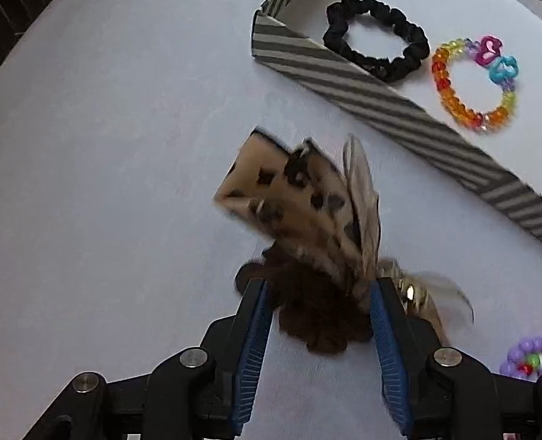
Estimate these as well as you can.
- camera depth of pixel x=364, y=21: 201mm
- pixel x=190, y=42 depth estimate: 185mm
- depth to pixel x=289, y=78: 186mm
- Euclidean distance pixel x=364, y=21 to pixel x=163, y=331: 209mm
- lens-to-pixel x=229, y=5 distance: 193mm
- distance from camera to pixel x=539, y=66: 219mm
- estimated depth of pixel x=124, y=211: 163mm
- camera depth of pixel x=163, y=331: 154mm
